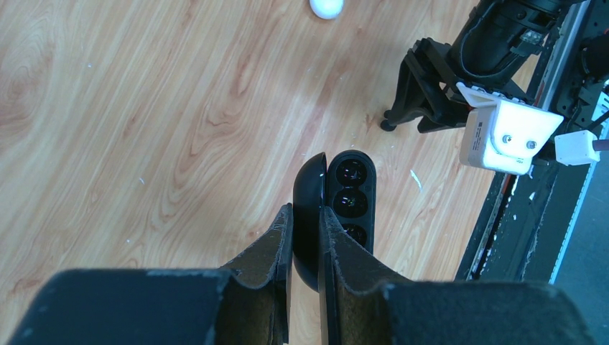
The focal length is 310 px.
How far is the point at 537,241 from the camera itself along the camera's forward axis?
453 millimetres

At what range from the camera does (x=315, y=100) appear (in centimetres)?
37.0

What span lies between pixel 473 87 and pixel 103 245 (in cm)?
37.8

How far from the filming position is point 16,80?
296 mm

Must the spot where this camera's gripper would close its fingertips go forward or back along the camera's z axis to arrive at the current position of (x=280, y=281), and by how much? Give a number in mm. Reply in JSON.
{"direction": "back", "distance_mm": 78}

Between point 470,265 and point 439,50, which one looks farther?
point 470,265

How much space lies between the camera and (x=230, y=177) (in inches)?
13.72

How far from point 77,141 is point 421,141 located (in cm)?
39.2

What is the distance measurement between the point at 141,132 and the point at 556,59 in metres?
0.579

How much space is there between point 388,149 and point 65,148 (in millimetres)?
355

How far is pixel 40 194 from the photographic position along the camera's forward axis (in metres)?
0.304

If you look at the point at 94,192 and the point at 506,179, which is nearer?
the point at 94,192

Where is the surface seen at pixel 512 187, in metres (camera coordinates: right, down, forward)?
(0.293, 0.018, 0.446)

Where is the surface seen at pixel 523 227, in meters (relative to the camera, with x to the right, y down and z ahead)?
(0.313, 0.076, 0.449)

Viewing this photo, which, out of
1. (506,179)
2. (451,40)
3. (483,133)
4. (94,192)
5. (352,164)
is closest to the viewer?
(352,164)

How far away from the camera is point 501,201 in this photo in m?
0.443

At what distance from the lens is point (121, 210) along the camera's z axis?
322mm

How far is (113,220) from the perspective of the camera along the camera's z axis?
1.051ft

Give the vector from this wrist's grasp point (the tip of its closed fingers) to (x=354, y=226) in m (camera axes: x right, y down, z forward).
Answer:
(0.022, 0.006, -0.003)

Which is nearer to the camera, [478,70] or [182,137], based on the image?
[478,70]

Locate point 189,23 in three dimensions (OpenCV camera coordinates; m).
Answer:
(-0.130, -0.165, 0.333)

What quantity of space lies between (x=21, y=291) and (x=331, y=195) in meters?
0.349

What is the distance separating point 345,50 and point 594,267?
1.685 ft

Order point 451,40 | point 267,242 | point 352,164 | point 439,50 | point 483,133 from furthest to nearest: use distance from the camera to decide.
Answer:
1. point 451,40
2. point 439,50
3. point 483,133
4. point 352,164
5. point 267,242

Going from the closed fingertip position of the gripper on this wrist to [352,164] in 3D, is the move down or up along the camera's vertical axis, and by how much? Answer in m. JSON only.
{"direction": "up", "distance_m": 0.023}

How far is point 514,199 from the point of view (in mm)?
447

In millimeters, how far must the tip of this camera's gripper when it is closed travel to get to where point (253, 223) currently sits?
219
